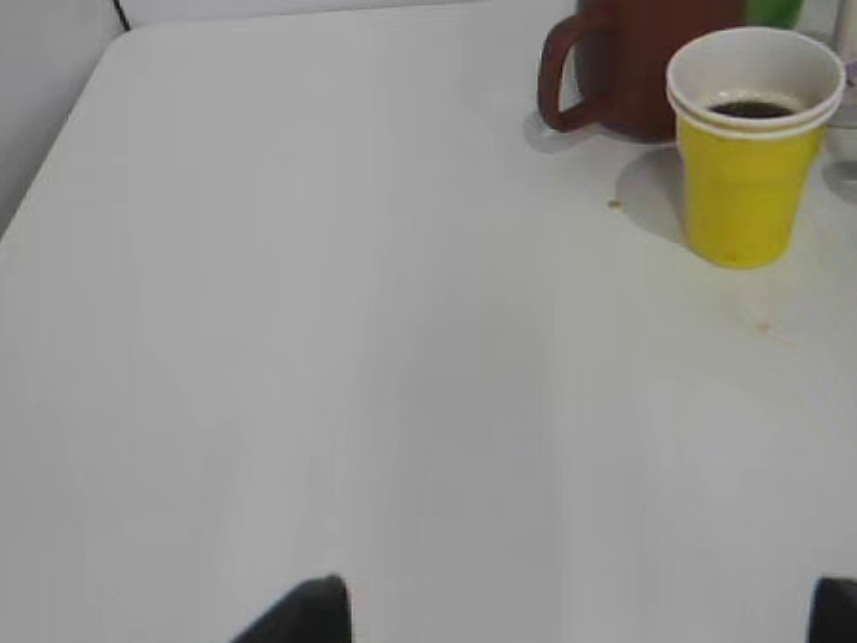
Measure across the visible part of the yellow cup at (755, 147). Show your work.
True size ≈ 10.1 cm
Opposite edges: (755, 29), (755, 265)
Apparent size = 265 − 29 = 236 px
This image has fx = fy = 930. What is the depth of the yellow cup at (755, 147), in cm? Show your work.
Distance from the camera = focal length × true size / apparent size = 930 × 10.1 / 236 = 39.8 cm
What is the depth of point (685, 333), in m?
0.40
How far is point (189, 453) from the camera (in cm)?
37.1
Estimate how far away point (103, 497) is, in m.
0.36
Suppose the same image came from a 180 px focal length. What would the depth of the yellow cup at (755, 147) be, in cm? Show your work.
Distance from the camera = focal length × true size / apparent size = 180 × 10.1 / 236 = 7.7 cm
